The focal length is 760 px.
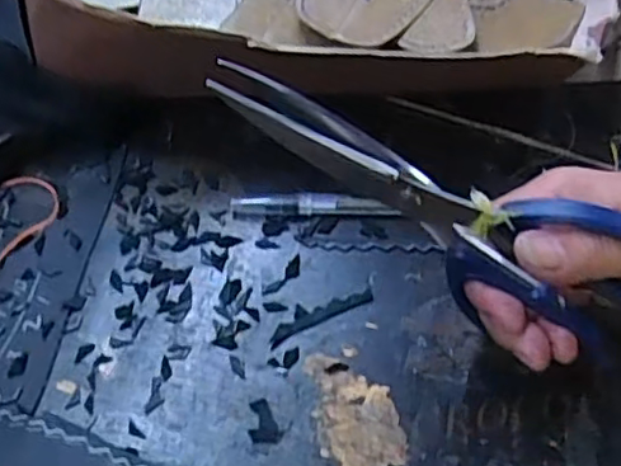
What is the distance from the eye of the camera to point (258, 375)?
13.48 inches

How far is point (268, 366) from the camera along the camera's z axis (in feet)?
1.131

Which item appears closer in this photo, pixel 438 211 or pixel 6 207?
pixel 438 211

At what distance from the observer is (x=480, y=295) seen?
11.81 inches

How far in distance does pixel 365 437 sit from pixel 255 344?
6.5 centimetres

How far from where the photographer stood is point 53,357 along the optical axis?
0.347 meters

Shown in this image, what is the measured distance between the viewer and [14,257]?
372 millimetres

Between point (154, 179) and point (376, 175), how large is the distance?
15.9 centimetres

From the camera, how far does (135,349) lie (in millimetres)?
349

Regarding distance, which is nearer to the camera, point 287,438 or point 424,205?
point 424,205

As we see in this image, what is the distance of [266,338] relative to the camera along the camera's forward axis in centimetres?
35.1

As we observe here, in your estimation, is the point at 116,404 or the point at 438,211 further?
the point at 116,404

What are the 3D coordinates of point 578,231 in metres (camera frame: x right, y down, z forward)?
(0.095, 0.000, 0.264)

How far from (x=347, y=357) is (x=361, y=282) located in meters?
0.039

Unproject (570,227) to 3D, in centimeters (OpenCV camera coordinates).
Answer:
(9.2, -0.2, 26.4)

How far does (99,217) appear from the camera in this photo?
1.265 ft

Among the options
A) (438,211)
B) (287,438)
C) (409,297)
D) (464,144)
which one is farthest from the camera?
(464,144)

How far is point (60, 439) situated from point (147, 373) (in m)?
0.046

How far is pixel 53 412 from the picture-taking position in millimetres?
335

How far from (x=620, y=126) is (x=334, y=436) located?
0.235 meters

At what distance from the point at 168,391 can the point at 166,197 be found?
104 millimetres

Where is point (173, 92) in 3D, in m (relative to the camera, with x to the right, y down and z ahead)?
(-0.073, -0.075, 0.410)

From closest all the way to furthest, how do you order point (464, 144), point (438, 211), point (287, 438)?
point (438, 211), point (287, 438), point (464, 144)
